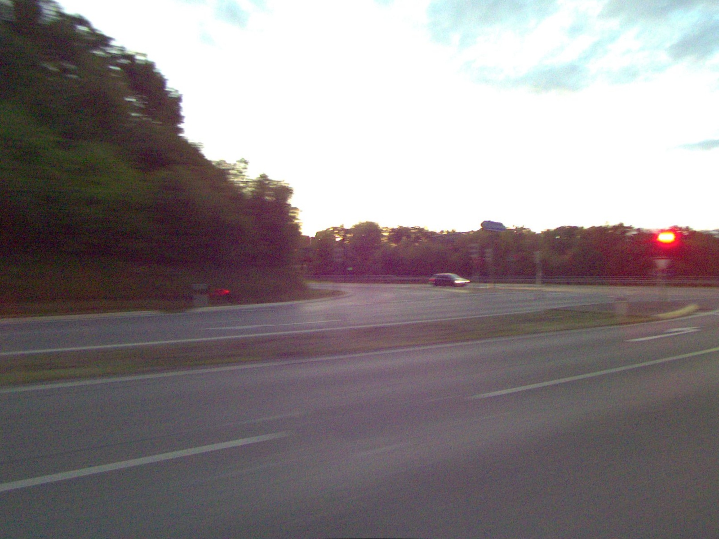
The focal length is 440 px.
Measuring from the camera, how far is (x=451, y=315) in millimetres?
17422

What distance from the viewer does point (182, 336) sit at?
37.2 ft

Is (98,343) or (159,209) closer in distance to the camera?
(98,343)

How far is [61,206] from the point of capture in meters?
19.5

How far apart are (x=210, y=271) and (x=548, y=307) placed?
17.9 meters

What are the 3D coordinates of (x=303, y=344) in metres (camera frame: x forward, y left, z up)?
(10.96, 1.38, -1.78)

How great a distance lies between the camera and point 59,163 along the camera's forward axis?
21.2 metres

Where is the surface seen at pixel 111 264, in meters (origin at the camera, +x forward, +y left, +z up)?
(21.07, 11.57, 0.23)

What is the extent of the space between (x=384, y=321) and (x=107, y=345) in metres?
8.33

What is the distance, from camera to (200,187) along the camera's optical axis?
23.1m

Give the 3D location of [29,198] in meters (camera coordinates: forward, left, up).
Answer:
(18.37, 13.29, 2.75)

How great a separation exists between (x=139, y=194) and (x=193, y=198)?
8.25 ft

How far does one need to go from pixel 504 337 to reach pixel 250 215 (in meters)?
21.2

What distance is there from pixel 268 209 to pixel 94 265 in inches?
493

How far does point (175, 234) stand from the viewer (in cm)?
2373

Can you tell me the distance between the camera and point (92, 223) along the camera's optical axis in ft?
66.0

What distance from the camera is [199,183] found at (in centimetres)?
2370

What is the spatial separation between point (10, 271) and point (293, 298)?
14212mm

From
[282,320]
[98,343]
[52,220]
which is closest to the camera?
[98,343]

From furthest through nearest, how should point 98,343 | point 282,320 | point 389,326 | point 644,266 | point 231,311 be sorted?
point 644,266
point 231,311
point 282,320
point 389,326
point 98,343

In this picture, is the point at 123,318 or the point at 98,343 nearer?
the point at 98,343

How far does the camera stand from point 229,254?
2583 centimetres

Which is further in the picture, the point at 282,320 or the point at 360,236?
the point at 360,236
